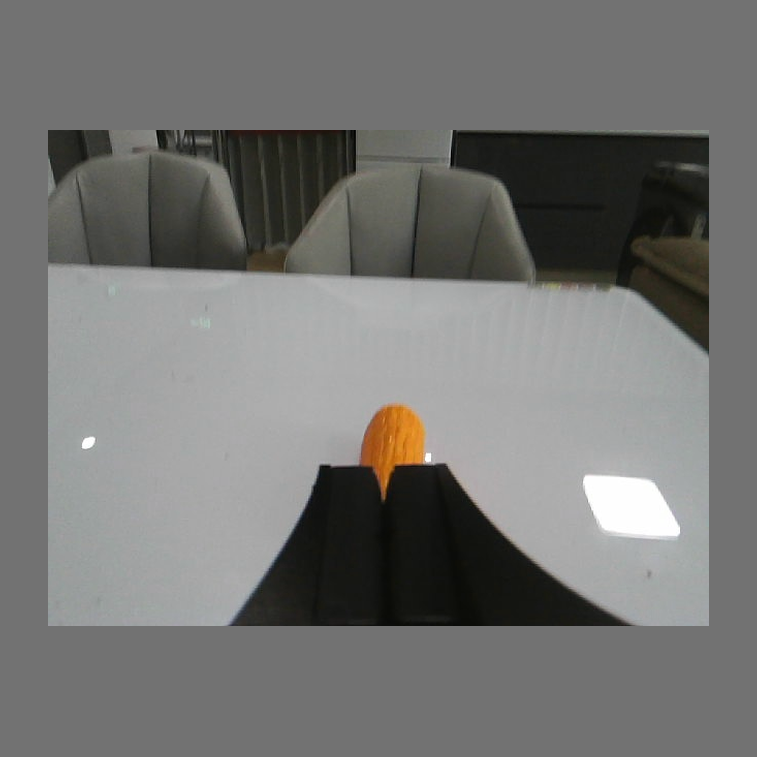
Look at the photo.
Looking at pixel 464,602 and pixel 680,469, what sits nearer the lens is pixel 464,602.
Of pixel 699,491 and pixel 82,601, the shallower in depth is pixel 82,601.
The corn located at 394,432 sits 38.9 cm from the camera.
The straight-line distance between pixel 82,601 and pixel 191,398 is 23.9 cm.
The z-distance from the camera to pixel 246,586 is 31.6 cm.
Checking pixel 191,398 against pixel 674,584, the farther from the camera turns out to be pixel 191,398.
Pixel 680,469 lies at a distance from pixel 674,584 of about 13.4 cm.
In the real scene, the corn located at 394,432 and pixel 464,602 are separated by 31.0 cm, point to point.
